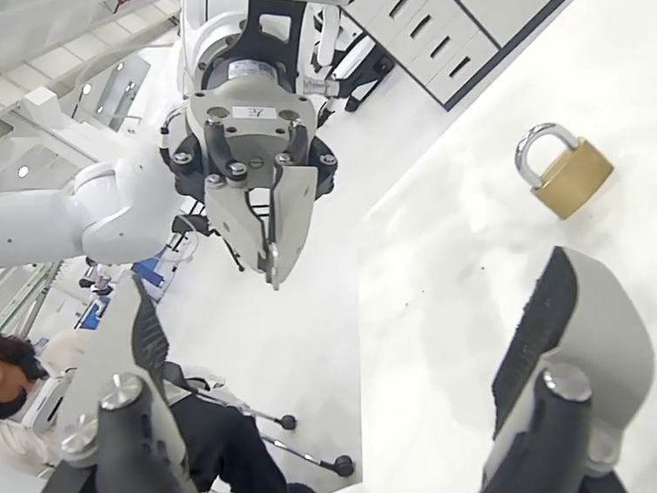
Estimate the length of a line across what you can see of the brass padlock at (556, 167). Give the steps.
Physical span: about 4.3 cm
Opposite edges: (533, 193), (584, 138)
Span in the image = sqrt((584 - 533)^2 + (193 - 138)^2) = 75 px
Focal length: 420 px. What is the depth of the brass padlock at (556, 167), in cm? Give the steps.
Depth = focal length * physical span / span in the image = 420 * 4.3 / 75 = 24.1 cm
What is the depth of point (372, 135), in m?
3.00
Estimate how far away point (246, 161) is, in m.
0.23
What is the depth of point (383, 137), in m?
2.80
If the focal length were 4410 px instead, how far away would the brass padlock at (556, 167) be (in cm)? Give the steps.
Depth = focal length * physical span / span in the image = 4410 * 4.3 / 75 = 252.8 cm
